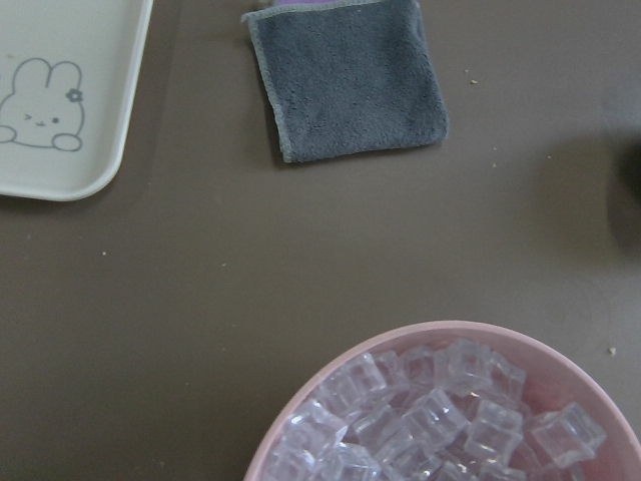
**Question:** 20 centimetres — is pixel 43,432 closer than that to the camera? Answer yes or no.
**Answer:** No.

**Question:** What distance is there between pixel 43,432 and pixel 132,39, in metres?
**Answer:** About 0.261 metres.

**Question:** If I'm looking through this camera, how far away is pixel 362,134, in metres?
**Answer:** About 0.321 metres.

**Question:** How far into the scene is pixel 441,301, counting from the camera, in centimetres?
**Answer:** About 32.2 centimetres.

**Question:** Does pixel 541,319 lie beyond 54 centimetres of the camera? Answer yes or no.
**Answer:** No.

